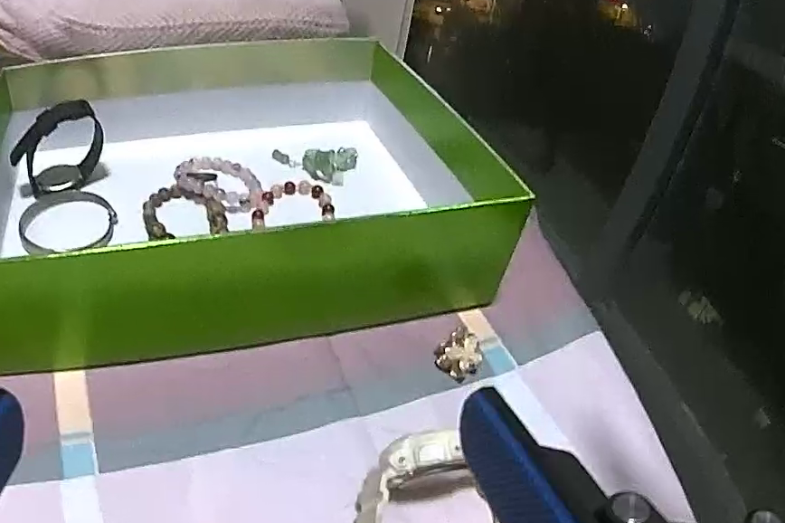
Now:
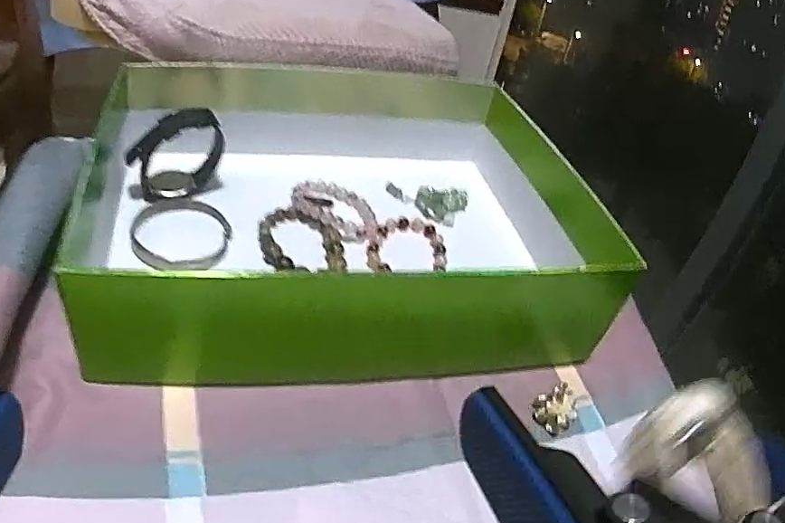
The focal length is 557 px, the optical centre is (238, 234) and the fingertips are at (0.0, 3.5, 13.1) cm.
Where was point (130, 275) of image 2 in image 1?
[7, 264]
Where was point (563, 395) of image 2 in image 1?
[464, 339]
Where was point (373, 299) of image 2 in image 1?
[259, 263]
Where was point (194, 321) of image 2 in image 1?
[80, 305]
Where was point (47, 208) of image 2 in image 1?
out of view
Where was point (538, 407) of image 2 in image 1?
[439, 354]
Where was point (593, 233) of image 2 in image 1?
[483, 173]
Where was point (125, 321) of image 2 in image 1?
[10, 313]
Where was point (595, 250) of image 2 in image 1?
[485, 189]
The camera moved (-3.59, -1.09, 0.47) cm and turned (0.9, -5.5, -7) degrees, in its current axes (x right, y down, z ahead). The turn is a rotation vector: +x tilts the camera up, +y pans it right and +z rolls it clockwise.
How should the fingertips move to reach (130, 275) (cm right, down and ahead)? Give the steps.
Match in image 1: (7, 264)
Lens distortion: too large to triangulate
Estimated depth ≈ 20.5 cm
Right of the camera = (x - centre x) * depth / focal length = (130 - 238) * 20.5 / 557 = -4.0 cm
Down from the camera = (y - centre y) * depth / focal length = (275 - 234) * 20.5 / 557 = 1.5 cm
From the fingertips = (right, down, depth) - fingertips = (-4.0, 1.5, 20.5) - (0.0, 3.5, 13.1) = (-4.0, -2.0, 7.4) cm
Between the fingers? no
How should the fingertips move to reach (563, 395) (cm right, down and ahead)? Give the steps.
Match in image 1: (464, 339)
Lens distortion: too large to triangulate
Estimated depth ≈ 23.6 cm
Right of the camera ≈ 16.3 cm
Down from the camera ≈ 8.1 cm
From the fingertips = (right, down, depth) - fingertips = (16.3, 8.1, 23.6) - (0.0, 3.5, 13.1) = (16.3, 4.6, 10.5) cm
Between the fingers? no
